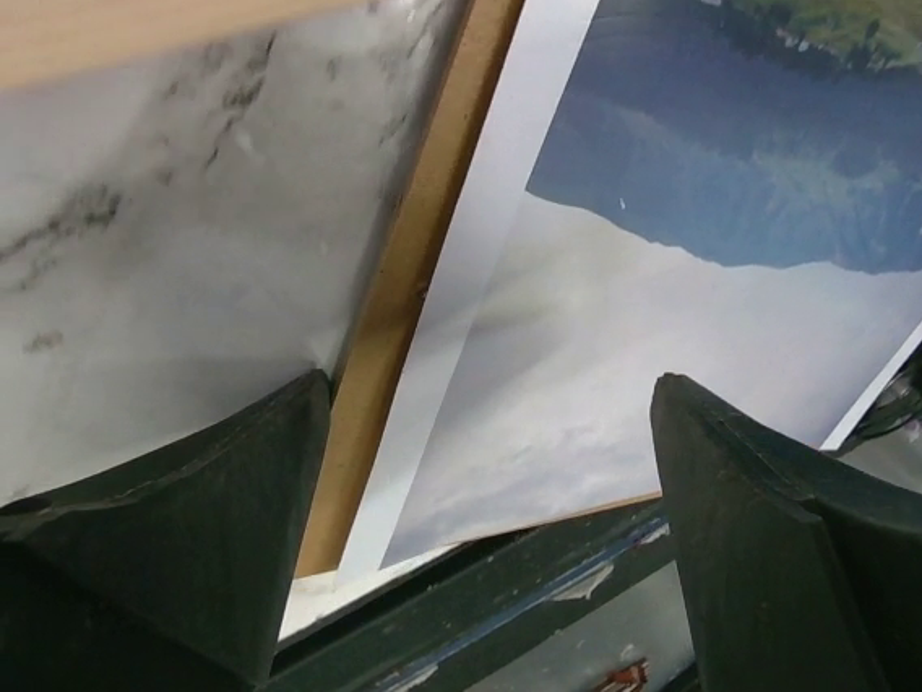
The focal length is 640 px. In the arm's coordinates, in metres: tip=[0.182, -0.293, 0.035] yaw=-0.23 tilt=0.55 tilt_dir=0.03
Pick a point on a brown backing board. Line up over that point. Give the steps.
Brown backing board: pixel (392, 309)
Going straight down, the gripper lands at: (464, 347)
Gap right in the picture ≈ -0.017 m
Gap up in the picture ≈ 0.019 m
Picture right, in the arm's axes = (cos(yaw), sin(yaw)) = (cos(-0.23), sin(-0.23)) = (0.974, -0.228)
Picture up, in the arm's axes = (-sin(yaw), cos(yaw)) = (0.228, 0.974)
Move = gap right * picture right + gap up * picture up = -0.017 * (0.974, -0.228) + 0.019 * (0.228, 0.974) = (-0.012, 0.022) m
New position = tip + move = (0.182, -0.293) + (-0.012, 0.022) = (0.170, -0.271) m
Distance to move = sqrt((-0.012)^2 + 0.022^2) = 0.025 m
Lined up before moving (within 0.02 m)? 0.025 >= 0.02, so no
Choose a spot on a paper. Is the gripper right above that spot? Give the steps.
Paper: pixel (784, 163)
Going straight down, the gripper lands at: (464, 347)
Gap right in the picture ≈ 0.101 m
Gap up in the picture ≈ 0.024 m
Picture right, in the arm's axes = (cos(yaw), sin(yaw)) = (cos(-0.23), sin(-0.23)) = (0.974, -0.228)
Picture up, in the arm's axes = (-sin(yaw), cos(yaw)) = (0.228, 0.974)
Move = gap right * picture right + gap up * picture up = 0.101 * (0.974, -0.228) + 0.024 * (0.228, 0.974) = (0.104, 0.000) m
New position = tip + move = (0.182, -0.293) + (0.104, 0.000) = (0.286, -0.293) m
Distance to move = sqrt(0.104^2 + 0.000^2) = 0.104 m
Lined up (within 0.02 m)? 0.104 >= 0.02, so no
